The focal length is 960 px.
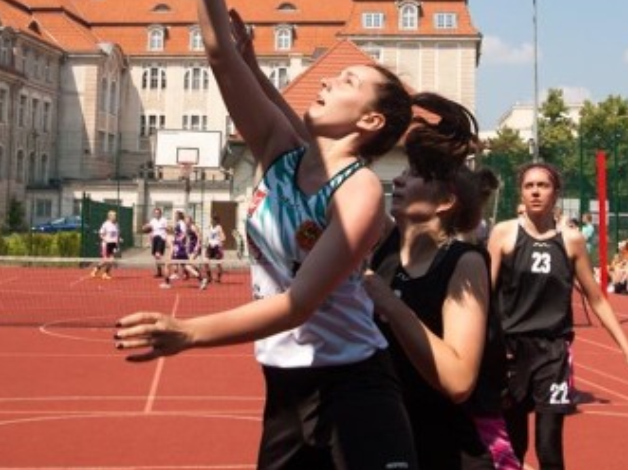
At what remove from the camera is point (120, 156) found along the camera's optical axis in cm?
7119

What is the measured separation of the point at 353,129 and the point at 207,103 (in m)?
69.4

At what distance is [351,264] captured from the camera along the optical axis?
8.56 feet

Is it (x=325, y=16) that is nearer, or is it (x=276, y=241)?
(x=276, y=241)

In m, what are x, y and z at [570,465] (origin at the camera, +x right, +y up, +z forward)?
(1.89, -1.69, 7.41)

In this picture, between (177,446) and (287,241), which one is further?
(177,446)

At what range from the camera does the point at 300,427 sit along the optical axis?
2857 mm

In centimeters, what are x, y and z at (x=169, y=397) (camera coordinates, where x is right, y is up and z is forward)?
(-146, -161, 982)

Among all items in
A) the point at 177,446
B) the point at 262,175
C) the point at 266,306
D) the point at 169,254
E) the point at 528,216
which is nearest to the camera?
the point at 266,306

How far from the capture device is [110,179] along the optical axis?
6780 cm

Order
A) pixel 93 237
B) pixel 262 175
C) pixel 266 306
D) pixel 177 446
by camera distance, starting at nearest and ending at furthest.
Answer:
pixel 266 306, pixel 262 175, pixel 177 446, pixel 93 237

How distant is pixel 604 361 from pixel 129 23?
64.3 m

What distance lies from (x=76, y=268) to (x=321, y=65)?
18699mm

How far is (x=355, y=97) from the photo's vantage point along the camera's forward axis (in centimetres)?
288

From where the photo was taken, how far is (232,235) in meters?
47.6

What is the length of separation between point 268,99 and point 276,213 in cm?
44

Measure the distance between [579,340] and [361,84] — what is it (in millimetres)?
13478

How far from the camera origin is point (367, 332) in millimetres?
2869

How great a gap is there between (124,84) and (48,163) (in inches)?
394

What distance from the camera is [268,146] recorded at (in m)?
3.00

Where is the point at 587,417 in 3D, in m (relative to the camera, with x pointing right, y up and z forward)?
(2.51, -1.67, 9.18)

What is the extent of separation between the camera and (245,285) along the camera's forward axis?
2591 cm

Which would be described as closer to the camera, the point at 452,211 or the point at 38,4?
the point at 452,211
